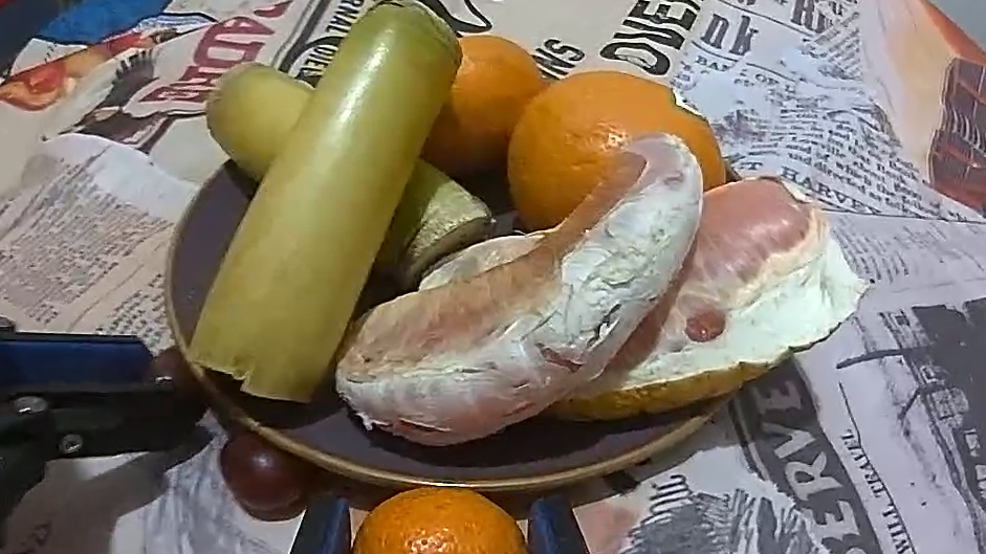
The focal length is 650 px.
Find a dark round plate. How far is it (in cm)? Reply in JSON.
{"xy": [535, 456], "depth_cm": 14.5}
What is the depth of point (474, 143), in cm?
19.8
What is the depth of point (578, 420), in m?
0.15
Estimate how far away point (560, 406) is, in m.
0.15
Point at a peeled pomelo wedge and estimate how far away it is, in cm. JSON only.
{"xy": [472, 356], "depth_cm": 13.2}
